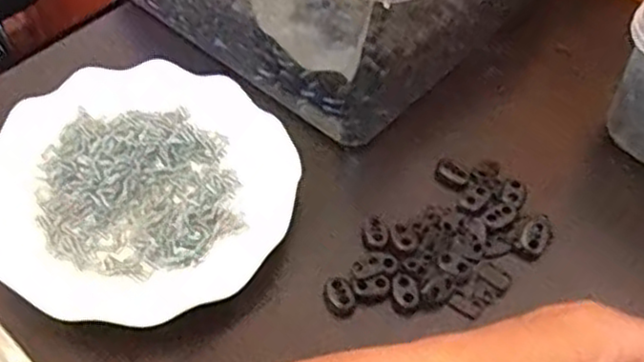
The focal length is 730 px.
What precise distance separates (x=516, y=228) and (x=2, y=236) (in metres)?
0.29

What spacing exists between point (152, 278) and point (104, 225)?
0.151 ft

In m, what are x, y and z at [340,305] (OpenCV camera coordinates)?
(0.009, 0.069, 0.405)

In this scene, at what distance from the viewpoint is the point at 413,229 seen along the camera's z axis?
1.424ft

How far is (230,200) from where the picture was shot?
0.43m

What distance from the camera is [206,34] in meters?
0.51

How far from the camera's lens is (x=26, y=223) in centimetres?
40.3

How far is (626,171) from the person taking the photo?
1.645 ft

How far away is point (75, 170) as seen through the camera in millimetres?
433

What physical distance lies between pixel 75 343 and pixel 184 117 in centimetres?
15.9

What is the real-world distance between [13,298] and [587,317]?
281mm

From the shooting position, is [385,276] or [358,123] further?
[358,123]

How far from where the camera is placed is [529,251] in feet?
1.43

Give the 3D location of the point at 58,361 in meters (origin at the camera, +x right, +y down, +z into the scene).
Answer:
(-0.147, 0.101, 0.393)

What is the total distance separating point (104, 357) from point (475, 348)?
20.6 centimetres

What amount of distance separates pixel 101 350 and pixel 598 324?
0.818 ft

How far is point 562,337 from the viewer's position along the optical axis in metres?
0.31

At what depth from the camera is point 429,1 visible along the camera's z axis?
45.5cm

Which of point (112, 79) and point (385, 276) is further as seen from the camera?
point (112, 79)

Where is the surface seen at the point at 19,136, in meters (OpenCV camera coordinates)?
(-0.186, -0.027, 0.435)
